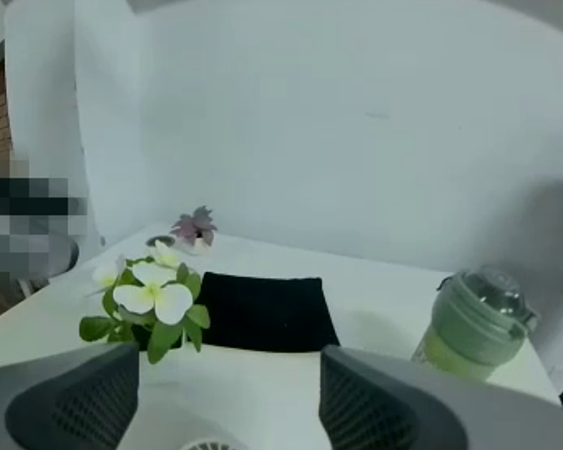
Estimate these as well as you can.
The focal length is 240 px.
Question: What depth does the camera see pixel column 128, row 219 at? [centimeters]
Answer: 56.3cm

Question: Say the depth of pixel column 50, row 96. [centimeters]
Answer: 36.9cm

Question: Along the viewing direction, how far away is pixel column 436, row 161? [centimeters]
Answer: 47.6cm

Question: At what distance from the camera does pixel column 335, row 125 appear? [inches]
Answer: 19.3in

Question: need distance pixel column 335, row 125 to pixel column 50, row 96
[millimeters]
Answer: 649mm

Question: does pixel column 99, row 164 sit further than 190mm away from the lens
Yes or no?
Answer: yes

